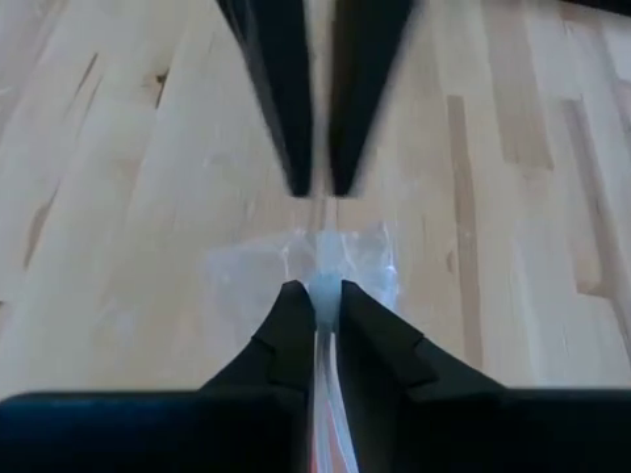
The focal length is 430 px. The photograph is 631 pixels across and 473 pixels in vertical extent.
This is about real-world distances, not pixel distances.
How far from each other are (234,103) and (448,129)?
16.7 centimetres

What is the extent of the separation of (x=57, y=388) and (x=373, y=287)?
187 mm

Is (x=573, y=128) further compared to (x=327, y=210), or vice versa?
(x=573, y=128)

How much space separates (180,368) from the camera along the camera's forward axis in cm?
22.6

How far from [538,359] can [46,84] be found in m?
0.370

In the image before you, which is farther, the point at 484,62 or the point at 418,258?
the point at 484,62

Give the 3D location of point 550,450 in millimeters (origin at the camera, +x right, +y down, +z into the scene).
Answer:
(20, 18, 38)

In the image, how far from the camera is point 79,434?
34mm

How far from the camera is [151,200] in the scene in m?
0.261

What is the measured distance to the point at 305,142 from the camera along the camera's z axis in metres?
0.097

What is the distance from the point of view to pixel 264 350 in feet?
0.228

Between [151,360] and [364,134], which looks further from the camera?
[151,360]

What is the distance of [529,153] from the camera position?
352 mm

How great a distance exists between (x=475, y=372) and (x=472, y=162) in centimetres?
29.6

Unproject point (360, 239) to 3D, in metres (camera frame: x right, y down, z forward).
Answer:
(0.029, 0.002, 0.286)

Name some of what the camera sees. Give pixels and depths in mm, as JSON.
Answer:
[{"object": "bag", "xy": [362, 256], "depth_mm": 284}]

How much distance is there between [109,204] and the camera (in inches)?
9.96

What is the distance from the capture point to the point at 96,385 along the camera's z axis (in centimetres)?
21.3
